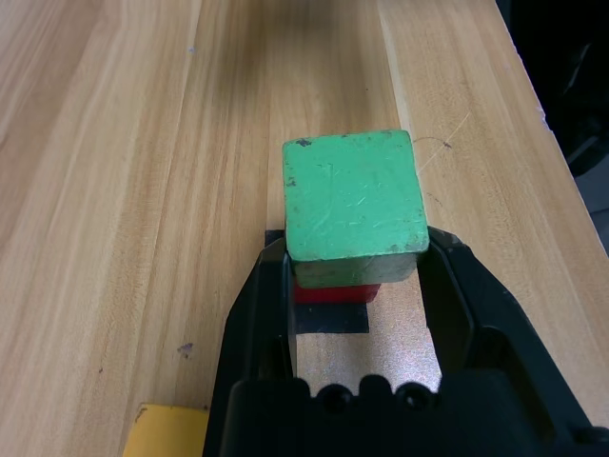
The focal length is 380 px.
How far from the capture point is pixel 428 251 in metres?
0.112

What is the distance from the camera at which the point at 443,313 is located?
99mm

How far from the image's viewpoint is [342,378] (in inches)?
6.72

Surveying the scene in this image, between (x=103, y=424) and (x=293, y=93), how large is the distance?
0.688ft

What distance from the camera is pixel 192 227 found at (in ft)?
0.672

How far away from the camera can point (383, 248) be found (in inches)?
4.36

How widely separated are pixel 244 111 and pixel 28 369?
0.179 metres

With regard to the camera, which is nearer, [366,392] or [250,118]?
[366,392]

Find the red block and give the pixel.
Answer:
(334, 290)

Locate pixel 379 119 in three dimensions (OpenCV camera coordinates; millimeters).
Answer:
(47, -70, 237)

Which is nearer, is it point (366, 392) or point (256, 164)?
point (366, 392)

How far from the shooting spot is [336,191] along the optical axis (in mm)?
118

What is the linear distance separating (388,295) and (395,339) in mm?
21

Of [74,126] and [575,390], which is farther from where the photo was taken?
[74,126]

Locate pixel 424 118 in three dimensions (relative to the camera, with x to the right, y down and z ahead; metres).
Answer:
(0.076, -0.071, 0.237)

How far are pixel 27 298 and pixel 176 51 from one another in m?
0.184

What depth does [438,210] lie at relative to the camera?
20.8cm

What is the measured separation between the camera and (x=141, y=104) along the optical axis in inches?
9.55
